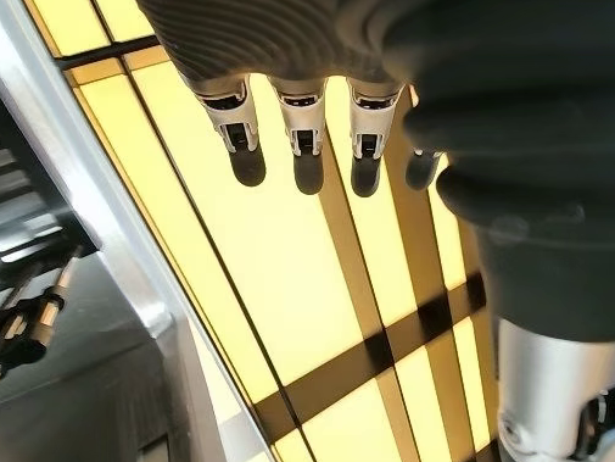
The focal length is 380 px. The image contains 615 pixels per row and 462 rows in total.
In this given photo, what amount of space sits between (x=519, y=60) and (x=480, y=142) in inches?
0.45

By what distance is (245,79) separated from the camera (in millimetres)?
100

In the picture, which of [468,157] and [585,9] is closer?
[585,9]

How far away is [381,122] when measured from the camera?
0.147 meters

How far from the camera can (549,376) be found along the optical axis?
2.41 inches

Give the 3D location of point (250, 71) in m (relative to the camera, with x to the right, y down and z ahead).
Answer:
(-0.012, -0.033, 0.086)

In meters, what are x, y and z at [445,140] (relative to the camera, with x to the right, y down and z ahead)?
(0.022, -0.014, 0.061)

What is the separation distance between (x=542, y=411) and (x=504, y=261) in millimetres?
32

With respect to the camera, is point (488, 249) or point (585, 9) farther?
point (488, 249)

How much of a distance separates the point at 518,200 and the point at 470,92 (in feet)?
0.055

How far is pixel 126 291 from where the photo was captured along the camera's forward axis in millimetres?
378

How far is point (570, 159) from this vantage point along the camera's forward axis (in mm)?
48

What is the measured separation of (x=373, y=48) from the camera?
0.067 m

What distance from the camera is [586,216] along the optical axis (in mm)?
49

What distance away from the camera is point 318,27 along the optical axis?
69 millimetres

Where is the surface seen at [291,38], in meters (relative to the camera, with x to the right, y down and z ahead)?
(-0.003, -0.034, 0.072)

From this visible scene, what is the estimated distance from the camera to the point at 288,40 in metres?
0.073

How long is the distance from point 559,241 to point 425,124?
1.06 inches
